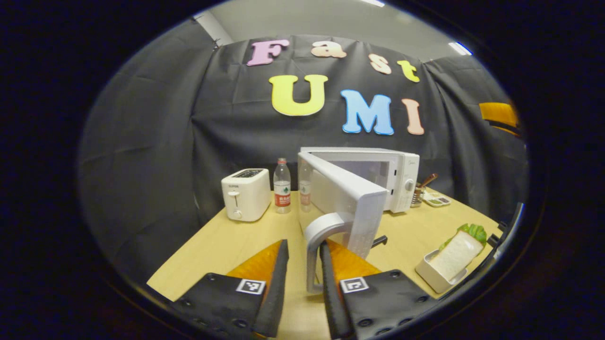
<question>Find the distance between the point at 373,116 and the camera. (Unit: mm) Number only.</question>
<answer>824</answer>
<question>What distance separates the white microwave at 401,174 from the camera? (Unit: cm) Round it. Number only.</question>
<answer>46</answer>
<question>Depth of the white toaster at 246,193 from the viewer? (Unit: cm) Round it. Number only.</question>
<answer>48</answer>
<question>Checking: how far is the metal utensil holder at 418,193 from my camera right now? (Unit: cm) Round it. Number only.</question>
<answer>54</answer>
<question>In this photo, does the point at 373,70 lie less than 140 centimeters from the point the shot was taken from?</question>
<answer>Yes.</answer>
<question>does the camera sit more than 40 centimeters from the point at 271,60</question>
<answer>Yes.</answer>
